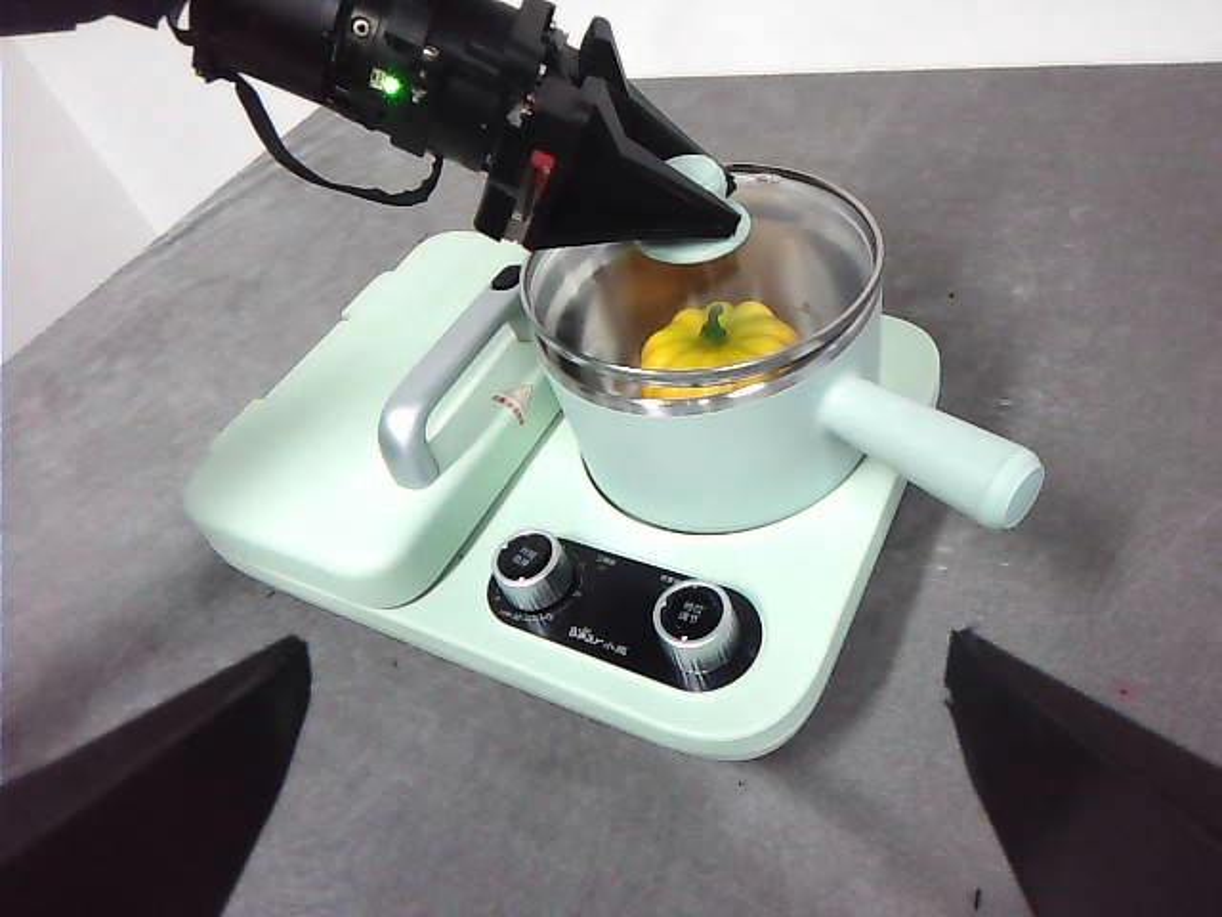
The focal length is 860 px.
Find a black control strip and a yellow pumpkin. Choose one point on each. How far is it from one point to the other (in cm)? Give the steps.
Black control strip: at (604, 616), depth ≈ 37.9 cm
Yellow pumpkin: at (715, 335), depth ≈ 40.4 cm
Gap across the image ≈ 13.7 cm
Depth gap = 40.4 - 37.9 = 2.5 cm
Straight-line distance = √(gap across the image² + depth gap²) = √(13.7² + 2.5²) = 13.9 cm
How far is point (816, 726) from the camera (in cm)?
38.1
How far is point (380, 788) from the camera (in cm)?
41.6
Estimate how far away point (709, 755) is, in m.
0.345
